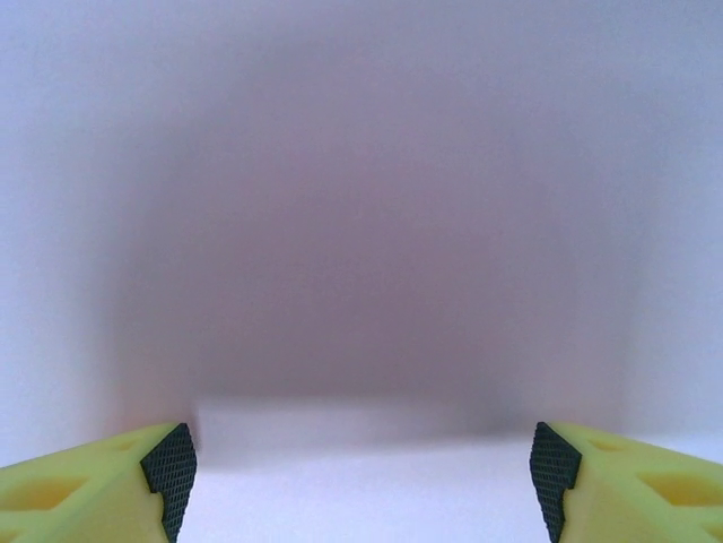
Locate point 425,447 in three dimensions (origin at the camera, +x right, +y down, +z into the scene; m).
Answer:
(0.015, 0.039, 0.101)

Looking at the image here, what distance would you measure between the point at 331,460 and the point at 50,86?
3.69 inches

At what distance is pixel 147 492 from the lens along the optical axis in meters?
0.08

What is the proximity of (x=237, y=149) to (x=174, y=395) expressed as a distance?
53 millimetres

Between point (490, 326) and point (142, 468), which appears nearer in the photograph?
point (142, 468)

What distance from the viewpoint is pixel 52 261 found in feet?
0.29

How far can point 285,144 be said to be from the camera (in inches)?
3.36

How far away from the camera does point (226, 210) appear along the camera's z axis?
0.287ft

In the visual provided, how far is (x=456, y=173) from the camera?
0.09m

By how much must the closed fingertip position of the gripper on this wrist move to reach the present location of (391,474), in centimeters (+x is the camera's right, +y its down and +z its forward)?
(0.6, 1.0, 0.9)

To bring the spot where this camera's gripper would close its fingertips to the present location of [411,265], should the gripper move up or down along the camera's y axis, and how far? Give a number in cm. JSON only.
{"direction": "up", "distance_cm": 3.8}

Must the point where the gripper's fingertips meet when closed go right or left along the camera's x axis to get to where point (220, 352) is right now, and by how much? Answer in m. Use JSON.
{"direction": "left", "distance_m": 0.030}

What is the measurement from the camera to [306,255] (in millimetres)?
90

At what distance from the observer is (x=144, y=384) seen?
9.4 cm

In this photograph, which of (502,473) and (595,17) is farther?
(502,473)

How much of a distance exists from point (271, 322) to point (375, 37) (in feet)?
0.19

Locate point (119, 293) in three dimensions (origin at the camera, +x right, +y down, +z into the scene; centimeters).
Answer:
(-4.9, 0.3, 9.0)

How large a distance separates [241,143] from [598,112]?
0.07 metres

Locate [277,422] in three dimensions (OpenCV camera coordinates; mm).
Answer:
(-19, 32, 98)

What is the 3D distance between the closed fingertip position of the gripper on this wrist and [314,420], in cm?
1.3

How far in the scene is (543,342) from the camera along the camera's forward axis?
97 mm

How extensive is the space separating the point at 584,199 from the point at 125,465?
0.10m

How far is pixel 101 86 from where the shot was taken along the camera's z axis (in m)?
0.08

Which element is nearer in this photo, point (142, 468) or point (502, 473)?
point (142, 468)

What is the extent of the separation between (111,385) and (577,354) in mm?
102
